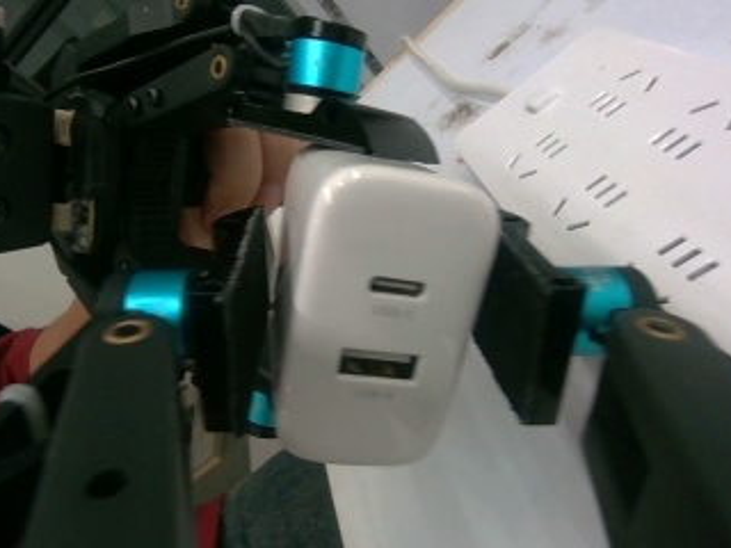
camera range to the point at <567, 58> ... 0.245 meters
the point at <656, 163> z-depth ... 0.172 meters
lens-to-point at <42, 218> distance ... 0.149 meters
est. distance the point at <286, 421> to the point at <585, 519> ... 0.105 meters
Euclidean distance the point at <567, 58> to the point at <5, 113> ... 0.236 meters
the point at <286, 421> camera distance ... 0.094 meters
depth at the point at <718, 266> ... 0.139 meters
